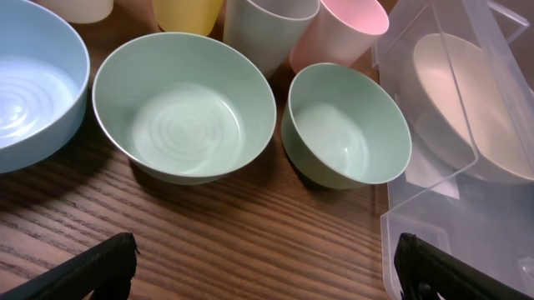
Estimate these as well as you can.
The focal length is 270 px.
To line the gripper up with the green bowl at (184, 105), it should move 6.9cm left and 0.7cm up.
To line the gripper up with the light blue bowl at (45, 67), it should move 16.5cm left and 4.0cm up.
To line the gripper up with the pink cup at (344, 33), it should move 6.6cm right and 6.0cm up.
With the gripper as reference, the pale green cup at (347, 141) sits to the right.
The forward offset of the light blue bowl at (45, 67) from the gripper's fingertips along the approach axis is 13.5cm.
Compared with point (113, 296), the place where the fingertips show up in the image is higher.
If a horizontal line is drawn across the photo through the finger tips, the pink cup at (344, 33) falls above it.
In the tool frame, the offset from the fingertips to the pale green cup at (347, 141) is 8.0cm right, 3.9cm down and 17.7cm forward.
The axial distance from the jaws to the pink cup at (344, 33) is 18.5cm.
